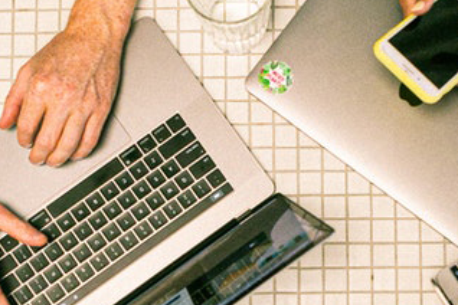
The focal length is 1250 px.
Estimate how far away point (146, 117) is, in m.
1.332
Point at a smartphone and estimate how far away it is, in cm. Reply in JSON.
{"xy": [435, 45], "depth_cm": 128.0}
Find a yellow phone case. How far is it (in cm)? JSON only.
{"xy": [409, 78], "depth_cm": 126.8}
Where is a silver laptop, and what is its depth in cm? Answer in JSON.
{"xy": [111, 197], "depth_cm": 130.4}
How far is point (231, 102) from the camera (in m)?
1.336
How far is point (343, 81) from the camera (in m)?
1.320
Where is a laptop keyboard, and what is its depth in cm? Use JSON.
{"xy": [108, 223], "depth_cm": 129.9}
